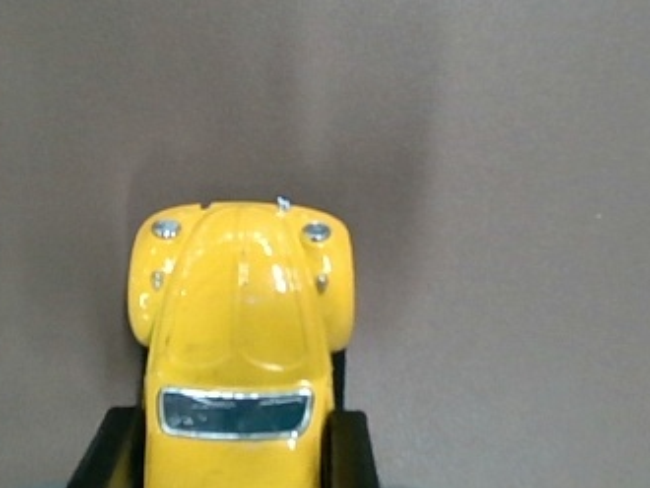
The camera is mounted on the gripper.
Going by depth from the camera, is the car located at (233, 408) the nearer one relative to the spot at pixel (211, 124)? Yes.
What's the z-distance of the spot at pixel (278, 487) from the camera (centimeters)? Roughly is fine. 15 cm.
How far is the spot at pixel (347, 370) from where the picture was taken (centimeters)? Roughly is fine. 18 cm.
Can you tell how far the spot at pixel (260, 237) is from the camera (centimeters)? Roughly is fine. 15 cm.
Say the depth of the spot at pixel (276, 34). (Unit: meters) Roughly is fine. 0.17 m.
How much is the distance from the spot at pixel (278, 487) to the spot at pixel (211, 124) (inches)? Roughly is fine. 3 in.
